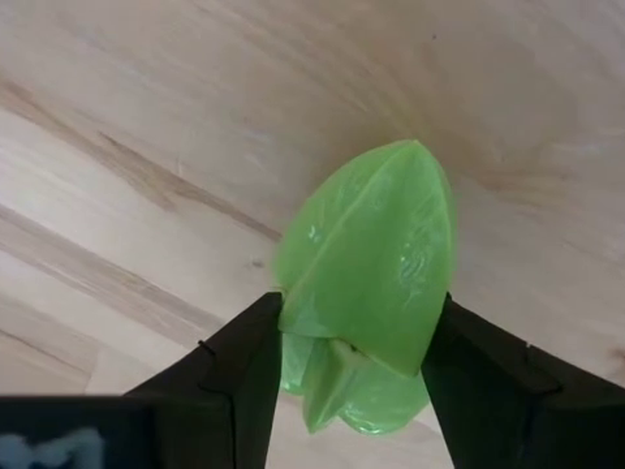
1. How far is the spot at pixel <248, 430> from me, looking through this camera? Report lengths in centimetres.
It's roughly 6.8cm from the lens.
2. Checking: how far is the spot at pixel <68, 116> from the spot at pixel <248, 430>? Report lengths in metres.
Straight line: 0.091m.
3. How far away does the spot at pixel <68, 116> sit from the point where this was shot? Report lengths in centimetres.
10.8cm.
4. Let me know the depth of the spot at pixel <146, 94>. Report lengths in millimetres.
103mm from the camera.
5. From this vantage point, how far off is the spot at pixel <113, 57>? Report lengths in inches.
3.9in or so.
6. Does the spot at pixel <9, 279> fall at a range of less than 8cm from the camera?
No
